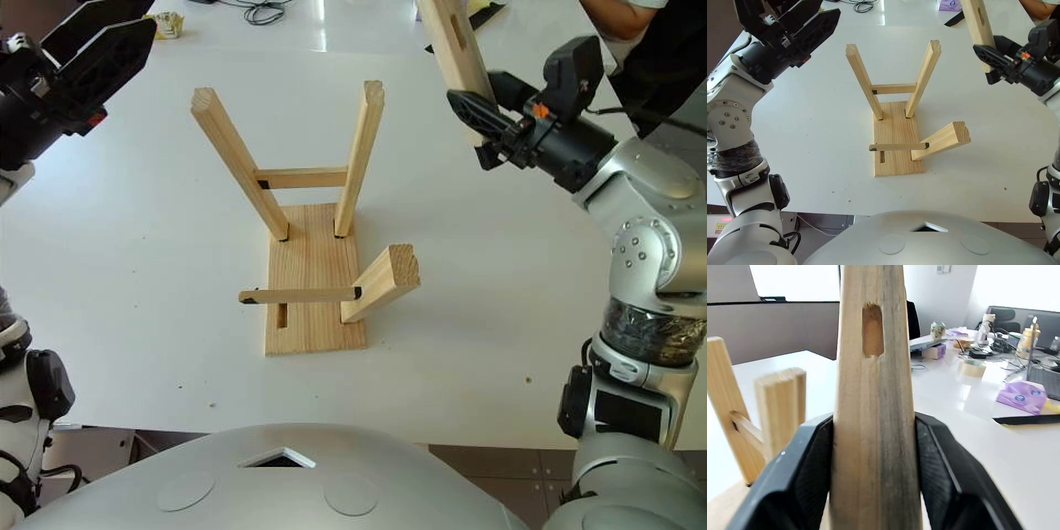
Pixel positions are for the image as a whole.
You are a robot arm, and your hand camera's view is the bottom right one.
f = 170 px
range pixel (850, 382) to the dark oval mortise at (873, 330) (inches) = 1.3
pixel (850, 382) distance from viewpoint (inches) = 3.4
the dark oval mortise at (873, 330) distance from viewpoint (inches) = 3.7
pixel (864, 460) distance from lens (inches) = 3.0
